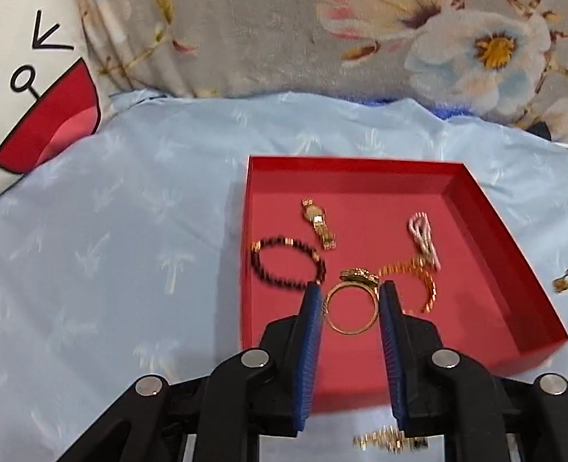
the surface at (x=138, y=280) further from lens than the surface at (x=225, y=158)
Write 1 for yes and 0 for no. 0
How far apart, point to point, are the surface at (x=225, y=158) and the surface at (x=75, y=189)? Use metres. ~0.189 m
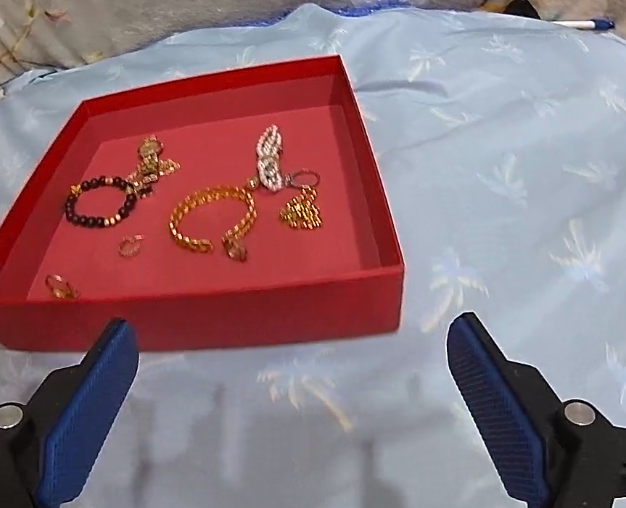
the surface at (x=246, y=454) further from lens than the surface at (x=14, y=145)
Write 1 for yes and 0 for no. 0
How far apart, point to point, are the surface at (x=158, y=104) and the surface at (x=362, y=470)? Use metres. ~0.335 m
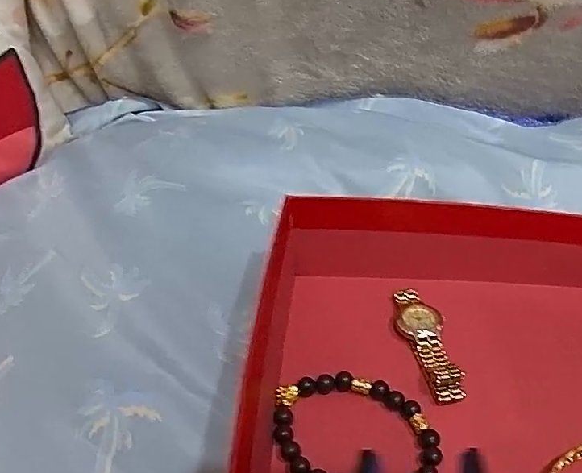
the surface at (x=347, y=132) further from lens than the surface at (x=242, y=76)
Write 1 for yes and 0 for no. 0
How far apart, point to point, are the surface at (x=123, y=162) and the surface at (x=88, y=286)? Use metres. ~0.115 m
